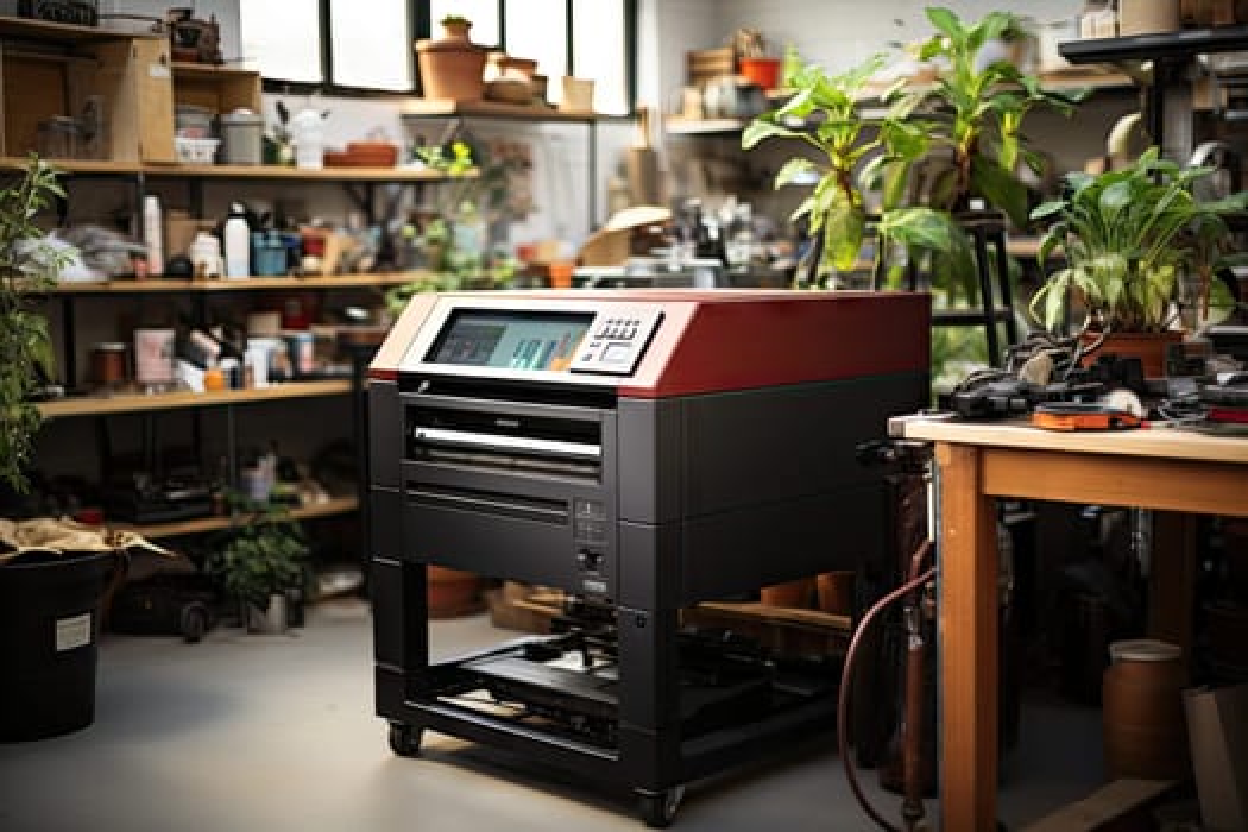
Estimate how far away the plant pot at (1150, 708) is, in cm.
370.9
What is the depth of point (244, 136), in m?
5.910
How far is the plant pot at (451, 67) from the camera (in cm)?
677.7
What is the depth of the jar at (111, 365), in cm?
569.3
